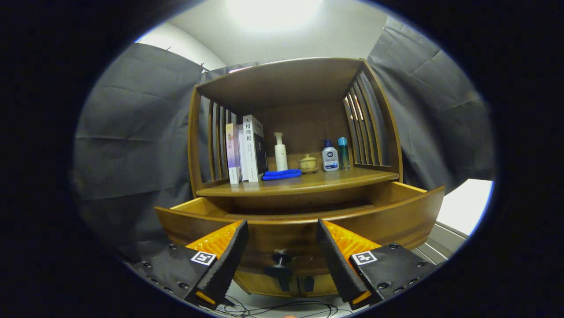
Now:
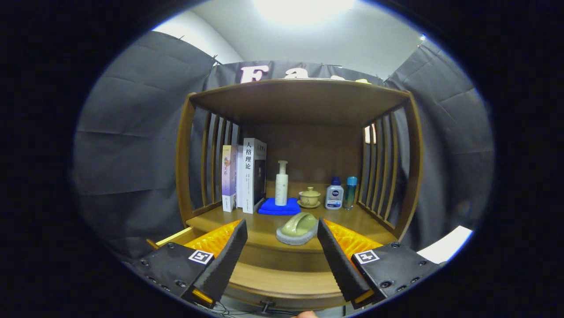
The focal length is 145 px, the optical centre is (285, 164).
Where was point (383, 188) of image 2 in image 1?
[370, 139]
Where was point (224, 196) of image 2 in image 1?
[231, 168]
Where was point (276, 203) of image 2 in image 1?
[278, 170]
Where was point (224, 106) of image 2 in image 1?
[223, 94]
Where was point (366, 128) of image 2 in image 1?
[345, 98]
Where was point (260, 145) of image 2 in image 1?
[257, 123]
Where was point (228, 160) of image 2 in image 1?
[231, 135]
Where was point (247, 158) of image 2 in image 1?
[248, 131]
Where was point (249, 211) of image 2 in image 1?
[255, 179]
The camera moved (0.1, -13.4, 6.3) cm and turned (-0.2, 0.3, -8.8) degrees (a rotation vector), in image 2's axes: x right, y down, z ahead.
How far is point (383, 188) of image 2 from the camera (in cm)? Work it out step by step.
Match in image 1: (370, 139)
Lens distortion: too large to triangulate
Estimated depth ≈ 34.9 cm
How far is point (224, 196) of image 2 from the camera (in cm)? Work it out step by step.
Match in image 1: (231, 168)
Lens distortion: too large to triangulate
Estimated depth ≈ 41.7 cm
